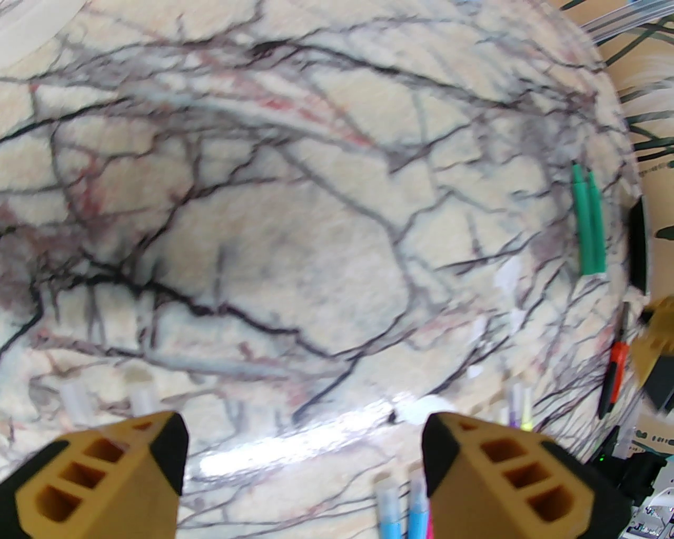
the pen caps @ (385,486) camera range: 19cm
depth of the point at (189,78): 16cm
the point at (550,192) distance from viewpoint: 25cm
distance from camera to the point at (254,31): 17cm
